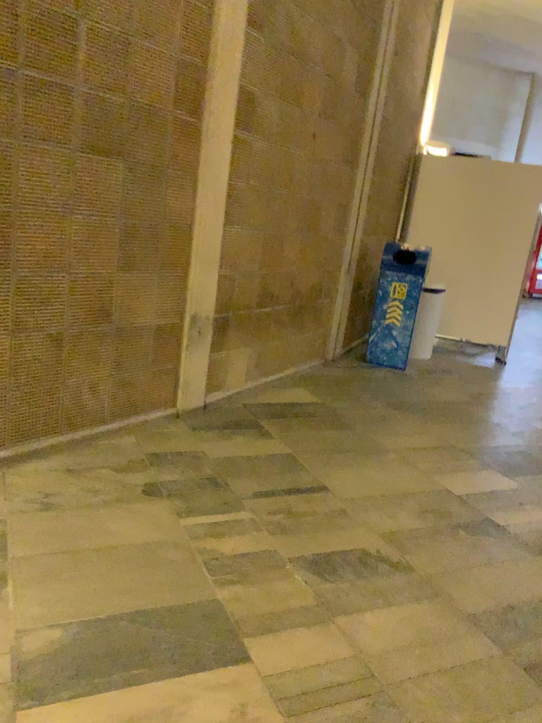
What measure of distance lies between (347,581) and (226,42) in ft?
8.30

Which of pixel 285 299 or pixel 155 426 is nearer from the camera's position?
pixel 155 426

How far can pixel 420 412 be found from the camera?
13.3ft

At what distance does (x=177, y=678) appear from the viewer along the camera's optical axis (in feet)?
5.09

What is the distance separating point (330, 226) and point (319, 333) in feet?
2.80

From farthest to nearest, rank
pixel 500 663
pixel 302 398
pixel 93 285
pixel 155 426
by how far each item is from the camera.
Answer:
pixel 302 398, pixel 155 426, pixel 93 285, pixel 500 663

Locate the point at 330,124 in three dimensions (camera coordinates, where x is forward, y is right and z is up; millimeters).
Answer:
(4164, 420, 1595)

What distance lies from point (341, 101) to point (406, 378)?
219cm

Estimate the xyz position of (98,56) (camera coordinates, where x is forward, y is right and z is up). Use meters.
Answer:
(2.46, -0.70, 1.22)

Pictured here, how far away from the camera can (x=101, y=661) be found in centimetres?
156

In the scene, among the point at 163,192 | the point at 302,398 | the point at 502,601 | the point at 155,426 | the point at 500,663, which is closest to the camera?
the point at 500,663

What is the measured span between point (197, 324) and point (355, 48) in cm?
244

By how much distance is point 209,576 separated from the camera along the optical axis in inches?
77.8

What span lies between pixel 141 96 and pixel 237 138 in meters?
0.72

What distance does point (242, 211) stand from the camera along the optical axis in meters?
3.49

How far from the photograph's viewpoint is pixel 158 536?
7.11 feet

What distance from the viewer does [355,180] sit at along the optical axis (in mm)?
4762

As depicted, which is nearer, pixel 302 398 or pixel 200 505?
pixel 200 505

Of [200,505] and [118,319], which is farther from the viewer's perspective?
[118,319]

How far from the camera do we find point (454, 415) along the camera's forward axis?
4078 mm

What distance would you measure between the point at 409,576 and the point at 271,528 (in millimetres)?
544

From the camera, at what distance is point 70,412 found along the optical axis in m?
2.81

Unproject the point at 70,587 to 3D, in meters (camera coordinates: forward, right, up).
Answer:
(1.83, -0.61, -0.71)
